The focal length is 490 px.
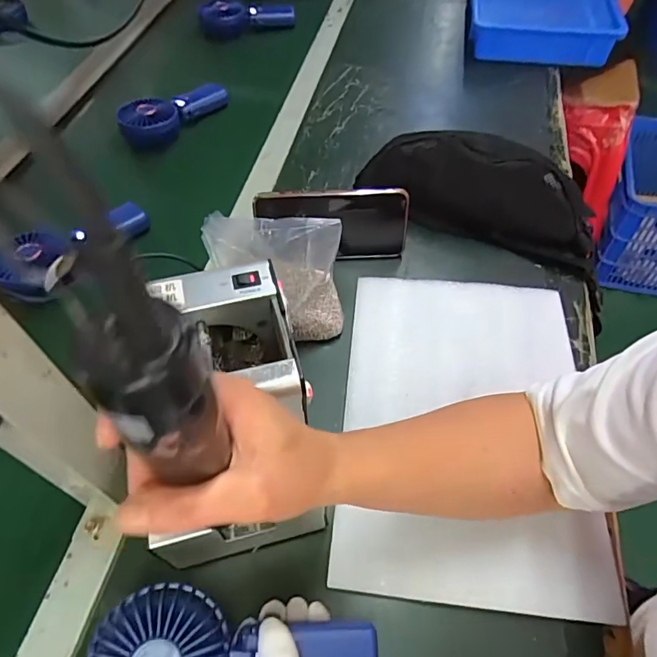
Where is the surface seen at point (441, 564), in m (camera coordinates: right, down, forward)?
(0.089, 0.186, 0.380)

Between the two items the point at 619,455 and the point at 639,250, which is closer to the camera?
the point at 619,455

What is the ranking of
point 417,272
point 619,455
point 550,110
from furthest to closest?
point 550,110 > point 417,272 > point 619,455

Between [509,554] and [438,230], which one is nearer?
[509,554]

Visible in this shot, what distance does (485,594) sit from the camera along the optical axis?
14.53 inches

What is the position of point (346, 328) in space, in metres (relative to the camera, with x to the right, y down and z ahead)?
(0.019, 0.000, 0.517)

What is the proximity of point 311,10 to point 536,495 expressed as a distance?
115.5cm

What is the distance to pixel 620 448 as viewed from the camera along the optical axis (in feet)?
0.956

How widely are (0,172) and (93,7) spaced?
76.5 cm

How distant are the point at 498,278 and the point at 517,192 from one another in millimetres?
106

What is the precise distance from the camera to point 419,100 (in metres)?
0.823

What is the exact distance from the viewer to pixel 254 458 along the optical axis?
232 millimetres

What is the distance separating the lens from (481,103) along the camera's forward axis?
0.787m

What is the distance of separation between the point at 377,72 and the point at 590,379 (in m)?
0.722

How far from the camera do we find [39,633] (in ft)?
1.184

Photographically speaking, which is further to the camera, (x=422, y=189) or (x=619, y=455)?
(x=422, y=189)

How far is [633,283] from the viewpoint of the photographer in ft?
4.518

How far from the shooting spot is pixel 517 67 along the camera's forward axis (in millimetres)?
842

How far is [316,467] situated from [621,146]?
1212 mm

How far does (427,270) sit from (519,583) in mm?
332

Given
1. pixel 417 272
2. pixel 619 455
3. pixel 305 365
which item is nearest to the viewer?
pixel 619 455

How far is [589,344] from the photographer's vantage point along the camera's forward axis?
0.512 meters

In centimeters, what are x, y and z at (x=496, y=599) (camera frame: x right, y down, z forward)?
(12.8, 20.6, 36.7)
